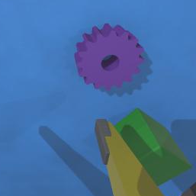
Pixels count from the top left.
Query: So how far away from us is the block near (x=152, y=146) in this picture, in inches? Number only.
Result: 6.2
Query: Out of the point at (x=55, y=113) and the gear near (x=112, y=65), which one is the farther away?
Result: point at (x=55, y=113)
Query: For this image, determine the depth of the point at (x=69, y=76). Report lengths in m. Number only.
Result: 0.148
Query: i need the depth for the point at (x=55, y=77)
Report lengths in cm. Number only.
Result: 14.6
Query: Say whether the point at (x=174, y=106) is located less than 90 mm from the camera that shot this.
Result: No
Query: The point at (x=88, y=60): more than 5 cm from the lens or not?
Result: Yes
